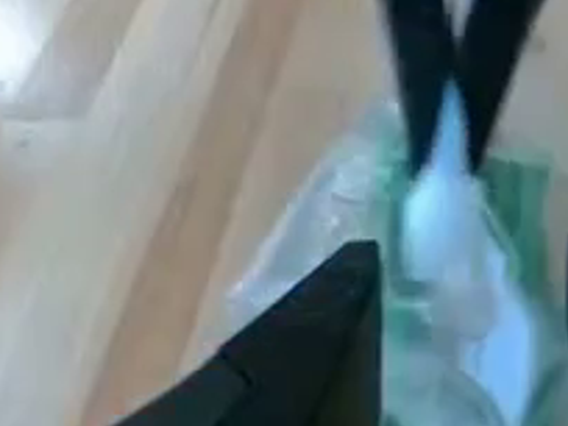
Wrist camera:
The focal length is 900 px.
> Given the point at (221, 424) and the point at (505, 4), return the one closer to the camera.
The point at (221, 424) sits closer.
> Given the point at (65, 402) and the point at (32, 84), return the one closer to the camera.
The point at (65, 402) sits closer.
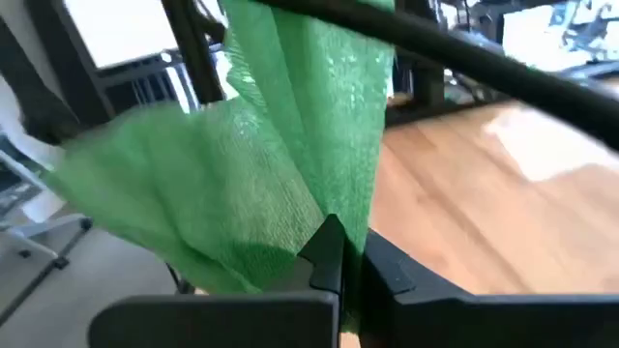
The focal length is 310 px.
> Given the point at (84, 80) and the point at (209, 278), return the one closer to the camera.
The point at (209, 278) sits closer.
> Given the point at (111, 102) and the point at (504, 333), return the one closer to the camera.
The point at (504, 333) sits closer.
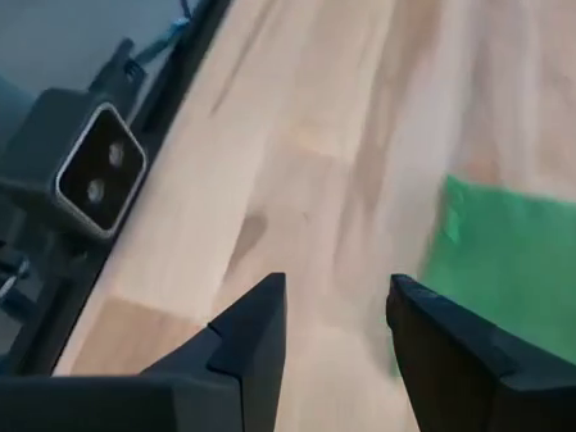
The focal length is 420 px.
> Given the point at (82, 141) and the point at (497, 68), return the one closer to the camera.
The point at (82, 141) sits closer.
